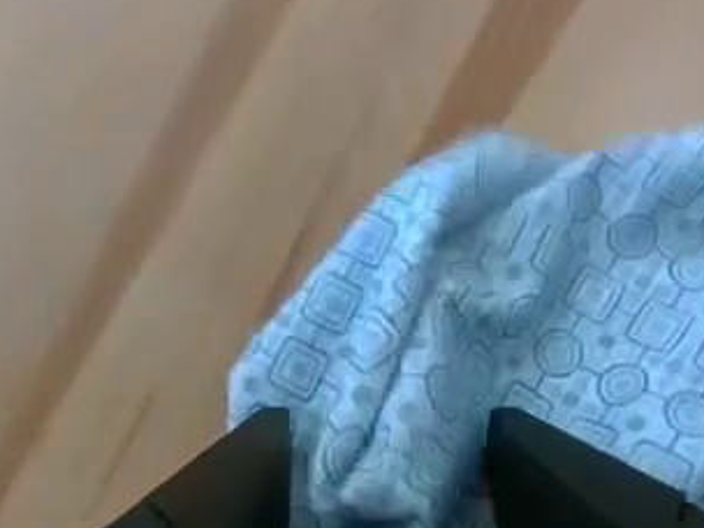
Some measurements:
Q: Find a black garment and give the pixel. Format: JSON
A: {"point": null}
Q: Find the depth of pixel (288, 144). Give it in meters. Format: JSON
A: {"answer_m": 0.131}
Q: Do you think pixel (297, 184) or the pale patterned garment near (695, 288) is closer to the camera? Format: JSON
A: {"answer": "pale patterned garment near (695, 288)"}
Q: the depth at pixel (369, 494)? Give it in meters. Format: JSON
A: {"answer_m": 0.097}
